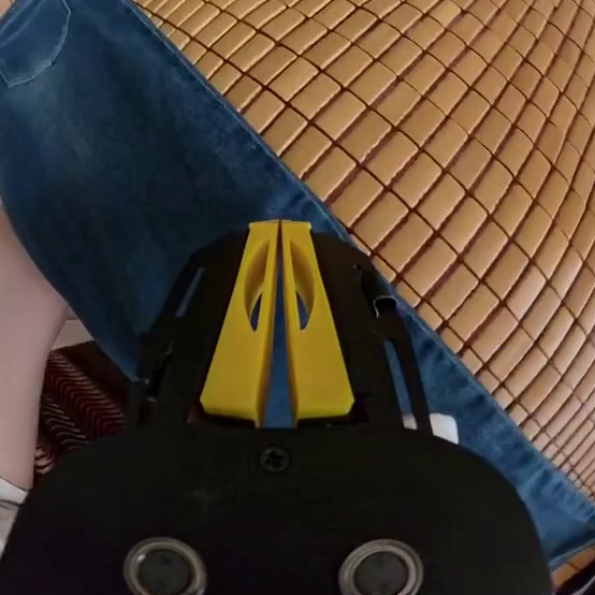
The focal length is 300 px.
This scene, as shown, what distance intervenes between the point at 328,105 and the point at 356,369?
22.8 centimetres

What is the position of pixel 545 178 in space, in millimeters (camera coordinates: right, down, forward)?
(233, -93, 211)

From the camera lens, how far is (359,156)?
222 millimetres

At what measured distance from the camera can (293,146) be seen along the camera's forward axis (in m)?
0.225

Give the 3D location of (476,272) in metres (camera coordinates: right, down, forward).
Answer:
(0.150, -0.015, 0.229)

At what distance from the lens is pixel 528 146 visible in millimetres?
207

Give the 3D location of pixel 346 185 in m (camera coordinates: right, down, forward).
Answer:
(0.040, -0.088, 0.227)

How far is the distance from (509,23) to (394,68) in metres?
0.167

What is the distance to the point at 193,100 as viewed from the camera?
199 mm

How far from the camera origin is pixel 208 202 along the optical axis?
0.694 ft

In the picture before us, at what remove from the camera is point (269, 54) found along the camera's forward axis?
212 millimetres

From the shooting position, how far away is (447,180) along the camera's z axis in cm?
22.0

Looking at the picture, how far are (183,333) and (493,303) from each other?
251 millimetres

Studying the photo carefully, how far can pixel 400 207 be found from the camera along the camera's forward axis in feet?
0.744

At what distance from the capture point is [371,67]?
20.8 cm

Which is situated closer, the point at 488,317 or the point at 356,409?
the point at 356,409

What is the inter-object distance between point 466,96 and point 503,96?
0.042m

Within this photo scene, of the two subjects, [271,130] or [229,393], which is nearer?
[229,393]

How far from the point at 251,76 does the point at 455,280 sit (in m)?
0.251

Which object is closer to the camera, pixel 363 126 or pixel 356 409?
pixel 356 409

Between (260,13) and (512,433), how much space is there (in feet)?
1.562
